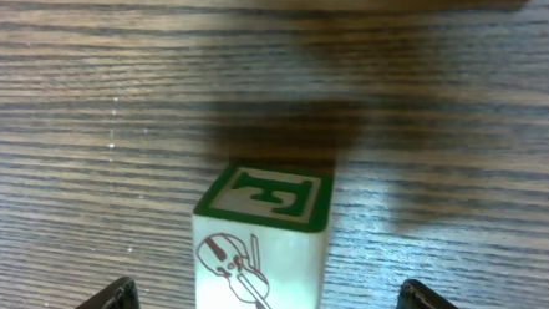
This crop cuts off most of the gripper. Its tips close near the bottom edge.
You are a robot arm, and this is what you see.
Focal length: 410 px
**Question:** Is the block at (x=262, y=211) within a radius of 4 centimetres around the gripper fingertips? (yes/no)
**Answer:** Yes.

